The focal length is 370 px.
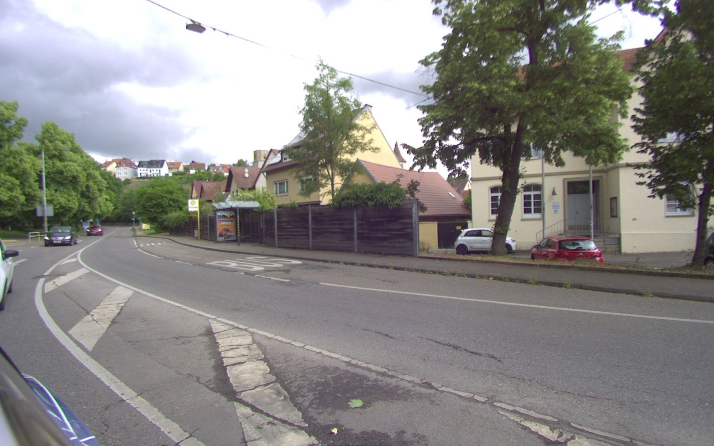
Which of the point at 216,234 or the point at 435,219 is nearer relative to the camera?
the point at 216,234

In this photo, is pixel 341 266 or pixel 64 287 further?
pixel 341 266

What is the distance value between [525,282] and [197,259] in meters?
14.1

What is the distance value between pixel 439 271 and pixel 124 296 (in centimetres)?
769

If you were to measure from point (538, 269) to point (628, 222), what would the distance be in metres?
13.9

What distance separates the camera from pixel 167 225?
153 feet

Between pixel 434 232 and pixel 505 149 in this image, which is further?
pixel 434 232

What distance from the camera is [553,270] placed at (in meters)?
9.45

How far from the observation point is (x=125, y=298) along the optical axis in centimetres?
788

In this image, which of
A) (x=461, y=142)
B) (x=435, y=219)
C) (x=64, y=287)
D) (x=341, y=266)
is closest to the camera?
(x=64, y=287)

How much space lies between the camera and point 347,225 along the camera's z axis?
15.8m

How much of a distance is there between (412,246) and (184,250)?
15927 mm

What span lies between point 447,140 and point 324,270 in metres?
7.62

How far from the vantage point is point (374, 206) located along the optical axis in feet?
47.2

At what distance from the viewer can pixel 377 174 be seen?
96.0 ft

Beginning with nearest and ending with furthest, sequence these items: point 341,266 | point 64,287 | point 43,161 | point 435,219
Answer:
point 64,287, point 341,266, point 435,219, point 43,161

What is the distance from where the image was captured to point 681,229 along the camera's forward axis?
18.7 metres

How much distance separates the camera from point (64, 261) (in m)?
17.2

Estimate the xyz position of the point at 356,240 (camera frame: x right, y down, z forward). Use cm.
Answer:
(19, 76, 1538)

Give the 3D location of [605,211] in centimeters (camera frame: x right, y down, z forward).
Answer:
(1507, -61, 2200)

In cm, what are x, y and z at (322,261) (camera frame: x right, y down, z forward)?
(-106, 143, 1377)

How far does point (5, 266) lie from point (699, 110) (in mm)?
14703

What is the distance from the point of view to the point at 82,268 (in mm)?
14094
